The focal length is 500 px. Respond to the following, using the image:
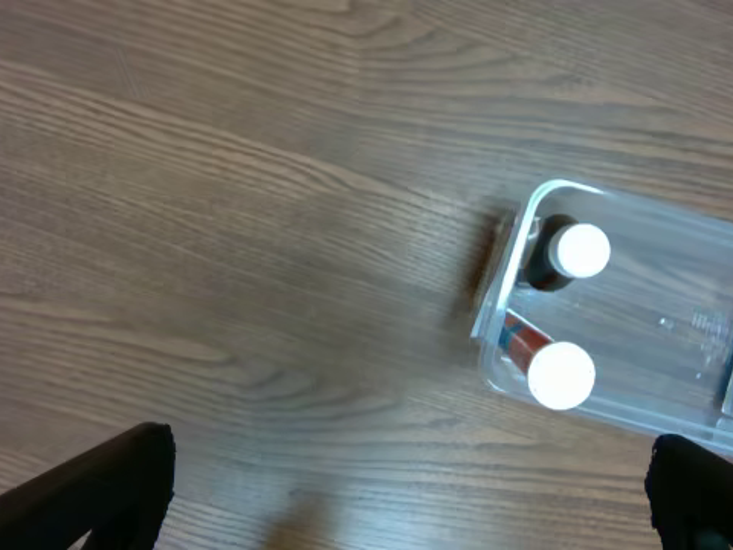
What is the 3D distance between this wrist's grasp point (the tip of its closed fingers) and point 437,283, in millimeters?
292

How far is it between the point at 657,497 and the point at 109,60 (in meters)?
0.434

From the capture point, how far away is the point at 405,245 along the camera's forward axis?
38.1 centimetres

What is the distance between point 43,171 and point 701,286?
0.516 metres

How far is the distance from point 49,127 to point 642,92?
0.452m

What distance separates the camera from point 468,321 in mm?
382

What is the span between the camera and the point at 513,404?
0.384 metres

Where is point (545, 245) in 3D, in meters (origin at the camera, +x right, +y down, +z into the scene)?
(0.108, -0.018, 0.290)

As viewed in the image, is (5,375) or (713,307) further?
(5,375)

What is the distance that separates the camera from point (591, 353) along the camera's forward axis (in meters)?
0.379

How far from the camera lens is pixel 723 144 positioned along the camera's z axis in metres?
0.369

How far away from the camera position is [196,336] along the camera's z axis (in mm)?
391

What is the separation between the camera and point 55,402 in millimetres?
397

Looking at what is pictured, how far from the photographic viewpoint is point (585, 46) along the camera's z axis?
0.370 meters

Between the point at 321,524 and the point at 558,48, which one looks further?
the point at 321,524

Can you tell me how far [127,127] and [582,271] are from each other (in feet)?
1.110

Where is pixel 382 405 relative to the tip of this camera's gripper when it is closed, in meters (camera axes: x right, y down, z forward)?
(0.006, 0.068, 0.293)

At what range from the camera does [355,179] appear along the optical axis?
14.98 inches

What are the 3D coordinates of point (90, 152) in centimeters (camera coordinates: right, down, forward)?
(-20.5, -9.2, 38.8)

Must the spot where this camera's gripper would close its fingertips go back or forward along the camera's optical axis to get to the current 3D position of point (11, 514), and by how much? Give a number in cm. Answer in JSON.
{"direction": "back", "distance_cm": 3.1}

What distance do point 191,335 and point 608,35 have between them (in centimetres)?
39.6

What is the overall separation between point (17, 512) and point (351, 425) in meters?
0.339

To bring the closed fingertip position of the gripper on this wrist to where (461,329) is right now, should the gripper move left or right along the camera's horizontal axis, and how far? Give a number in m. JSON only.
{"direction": "right", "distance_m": 0.067}

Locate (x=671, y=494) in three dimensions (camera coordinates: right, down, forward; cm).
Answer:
(5.4, 3.9, 8.3)
